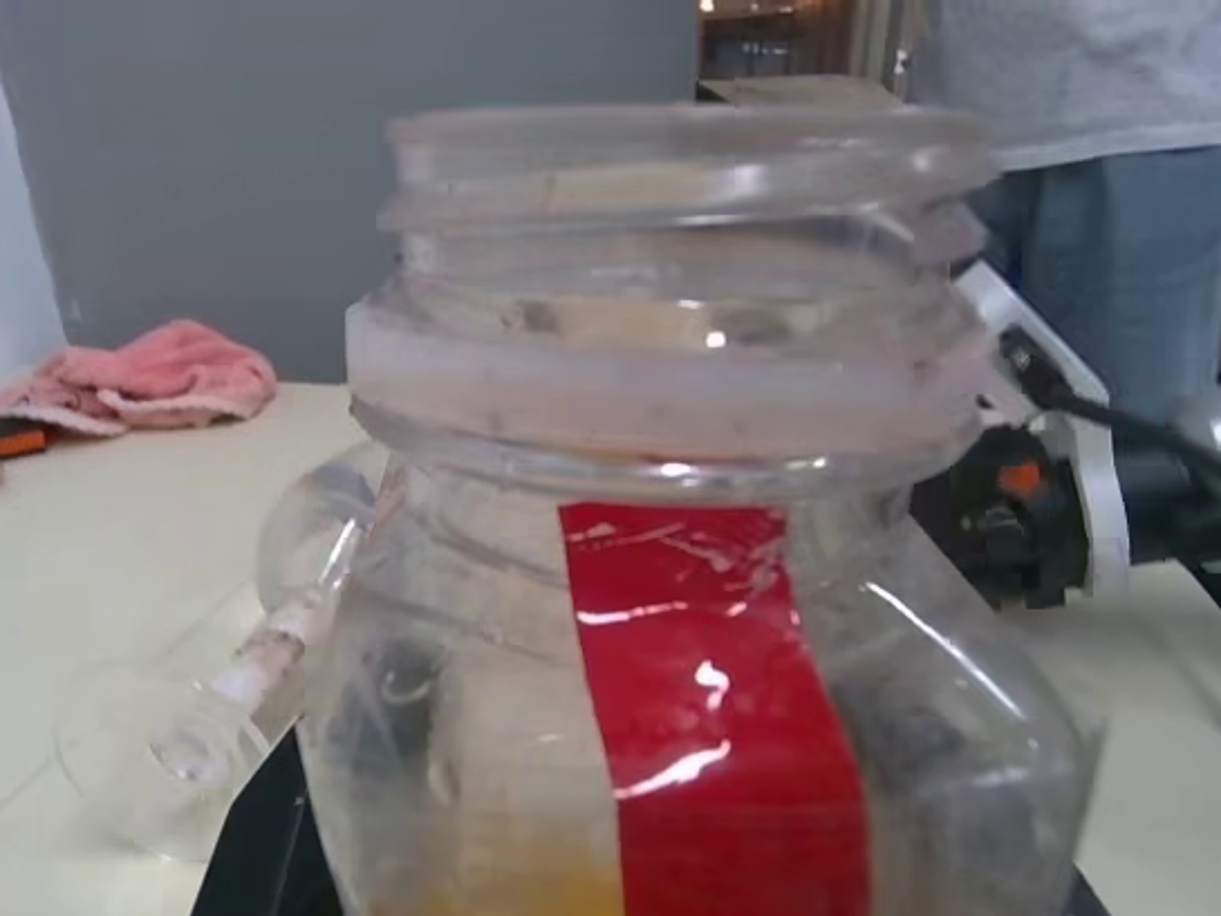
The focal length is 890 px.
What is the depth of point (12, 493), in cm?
51.5
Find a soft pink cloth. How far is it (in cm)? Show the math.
Pixel: (178, 375)
Opposite edges: (112, 351), (122, 434)
Apparent size = √((122 - 112)² + (434 - 351)²) = 84 px
Real size ≈ 6.1 cm
Distance = focal length · real size / apparent size = 890 · 6.1 / 84 = 64.6 cm
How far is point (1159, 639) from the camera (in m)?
0.317
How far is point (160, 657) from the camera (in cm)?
34.4
